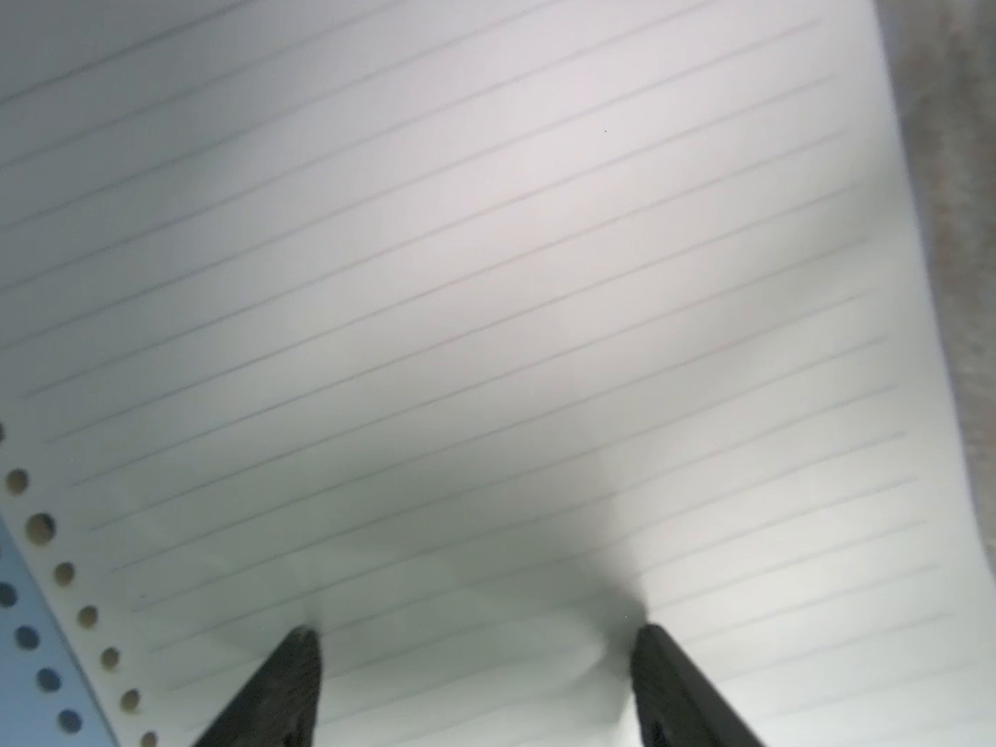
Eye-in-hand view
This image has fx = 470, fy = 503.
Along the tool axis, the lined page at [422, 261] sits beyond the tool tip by 2.3 cm.
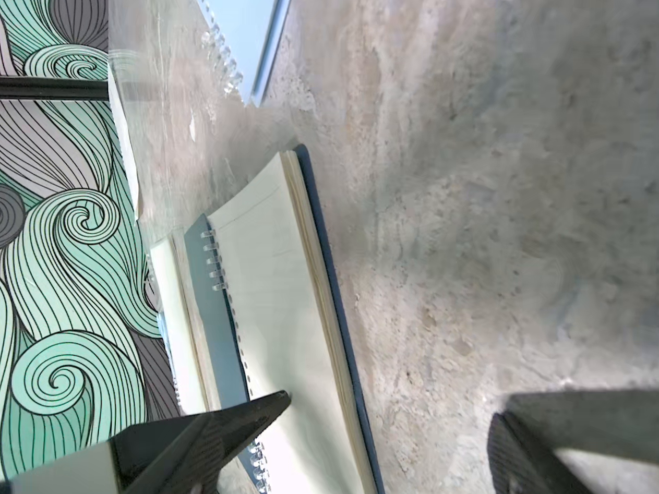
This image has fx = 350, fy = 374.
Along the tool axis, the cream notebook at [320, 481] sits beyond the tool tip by 5.0 cm.
